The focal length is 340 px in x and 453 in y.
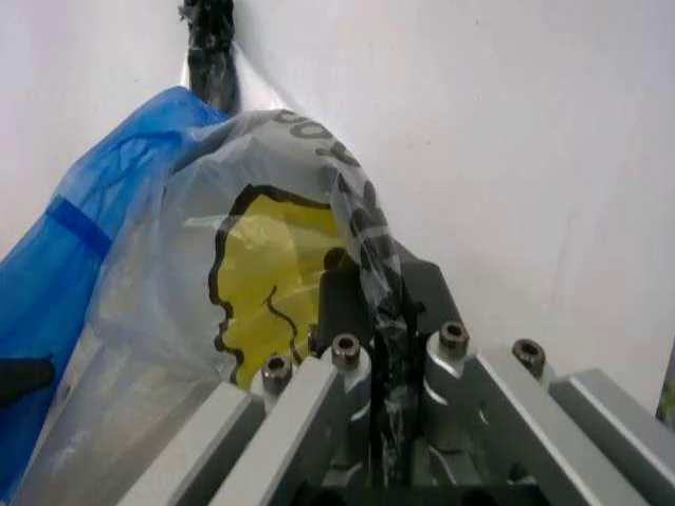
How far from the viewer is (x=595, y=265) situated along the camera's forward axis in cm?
35.4

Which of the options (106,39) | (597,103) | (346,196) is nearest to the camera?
(346,196)

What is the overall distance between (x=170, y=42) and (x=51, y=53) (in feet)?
0.613

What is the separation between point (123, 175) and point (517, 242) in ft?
1.175

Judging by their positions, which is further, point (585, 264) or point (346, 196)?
point (585, 264)

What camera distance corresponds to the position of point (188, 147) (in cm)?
14.4

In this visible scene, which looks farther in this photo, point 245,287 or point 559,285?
point 559,285

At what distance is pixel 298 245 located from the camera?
12.0 cm

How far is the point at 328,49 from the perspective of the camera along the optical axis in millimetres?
353

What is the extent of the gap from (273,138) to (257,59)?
28.6 centimetres

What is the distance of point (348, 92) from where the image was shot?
359 mm

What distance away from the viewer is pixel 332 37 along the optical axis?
1.146ft

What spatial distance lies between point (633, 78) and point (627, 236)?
0.113 metres

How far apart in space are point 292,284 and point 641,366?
1.444ft

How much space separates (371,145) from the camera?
0.366m

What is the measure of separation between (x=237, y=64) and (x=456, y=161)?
0.249m

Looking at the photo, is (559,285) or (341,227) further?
(559,285)

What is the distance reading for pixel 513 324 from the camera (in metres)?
0.386

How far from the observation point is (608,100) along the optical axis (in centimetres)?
30.9

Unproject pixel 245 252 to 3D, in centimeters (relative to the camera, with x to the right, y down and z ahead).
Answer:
(-3.4, 0.0, 12.7)

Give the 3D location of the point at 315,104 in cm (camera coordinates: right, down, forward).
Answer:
(-2.4, -12.0, 36.8)

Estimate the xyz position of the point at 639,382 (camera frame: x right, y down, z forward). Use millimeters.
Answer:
(338, 109, 380)

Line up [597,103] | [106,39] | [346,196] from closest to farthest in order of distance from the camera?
[346,196] < [597,103] < [106,39]
